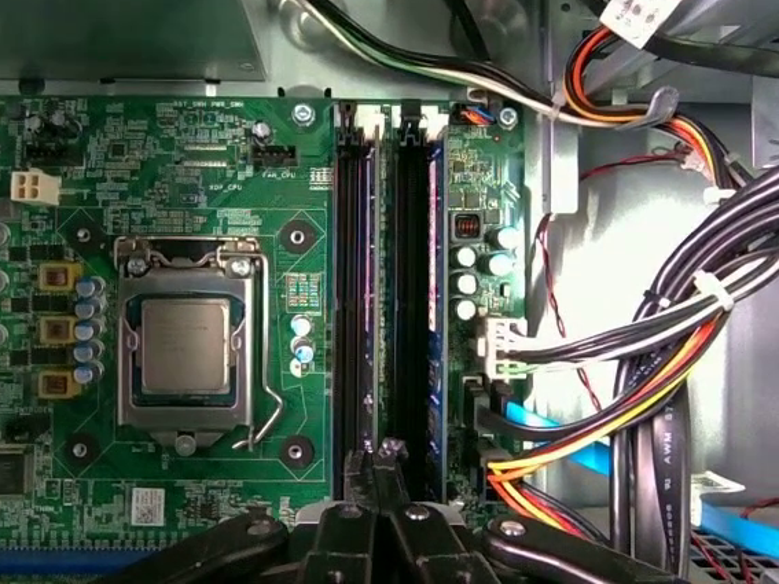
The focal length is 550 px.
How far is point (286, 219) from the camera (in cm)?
19.2
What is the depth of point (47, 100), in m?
0.19
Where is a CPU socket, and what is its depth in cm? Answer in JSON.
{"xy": [194, 308], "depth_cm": 18.6}
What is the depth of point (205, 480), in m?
0.19
